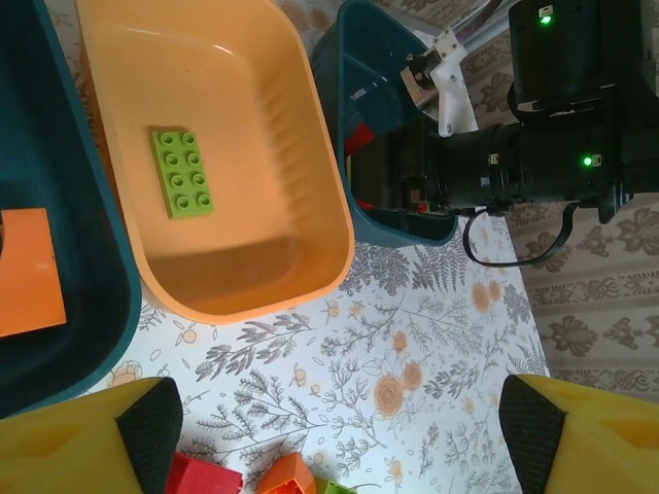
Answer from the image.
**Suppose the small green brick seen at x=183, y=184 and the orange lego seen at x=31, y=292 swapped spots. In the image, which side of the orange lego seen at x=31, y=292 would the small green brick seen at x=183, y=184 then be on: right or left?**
left

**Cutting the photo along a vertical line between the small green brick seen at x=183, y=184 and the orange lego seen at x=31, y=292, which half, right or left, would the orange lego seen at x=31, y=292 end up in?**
left

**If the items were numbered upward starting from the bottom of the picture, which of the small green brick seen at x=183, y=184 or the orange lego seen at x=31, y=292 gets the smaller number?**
the orange lego

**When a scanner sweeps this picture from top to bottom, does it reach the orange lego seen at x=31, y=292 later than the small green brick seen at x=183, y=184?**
yes

